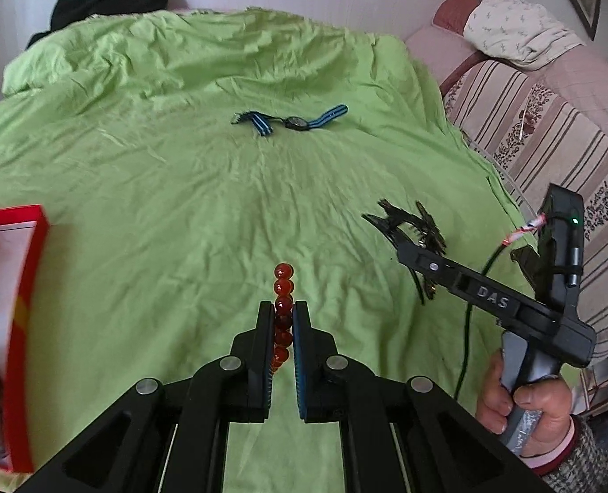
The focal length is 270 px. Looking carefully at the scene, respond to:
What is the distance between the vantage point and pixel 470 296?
145 mm

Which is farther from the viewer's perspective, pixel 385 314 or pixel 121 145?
pixel 121 145

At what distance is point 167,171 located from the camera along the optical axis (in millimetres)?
299

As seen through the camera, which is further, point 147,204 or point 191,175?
point 191,175

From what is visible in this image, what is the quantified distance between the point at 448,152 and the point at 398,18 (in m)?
0.610

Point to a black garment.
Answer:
[109, 3]

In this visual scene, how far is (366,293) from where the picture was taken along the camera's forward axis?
0.267 metres

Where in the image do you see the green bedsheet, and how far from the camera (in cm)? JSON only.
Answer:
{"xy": [180, 191], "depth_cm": 28.5}

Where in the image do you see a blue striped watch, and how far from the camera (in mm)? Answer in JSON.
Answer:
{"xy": [293, 121], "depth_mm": 463}

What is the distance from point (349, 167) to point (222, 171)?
0.646ft

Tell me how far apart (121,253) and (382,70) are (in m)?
0.612

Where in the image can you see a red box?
(27, 280)

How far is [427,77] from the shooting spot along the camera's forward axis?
59.9 cm

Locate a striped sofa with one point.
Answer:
(552, 151)

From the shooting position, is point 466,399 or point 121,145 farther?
point 121,145

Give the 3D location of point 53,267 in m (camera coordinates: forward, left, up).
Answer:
(0.179, 0.240, -0.023)

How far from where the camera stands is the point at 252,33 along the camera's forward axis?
0.424 metres

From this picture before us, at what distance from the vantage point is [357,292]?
265 millimetres

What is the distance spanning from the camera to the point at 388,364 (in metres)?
0.211

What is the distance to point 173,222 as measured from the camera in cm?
25.6

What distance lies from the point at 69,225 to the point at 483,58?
3.144 ft

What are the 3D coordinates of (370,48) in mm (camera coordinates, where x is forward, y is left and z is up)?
(506, -168, 464)

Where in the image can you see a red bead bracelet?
[283, 293]
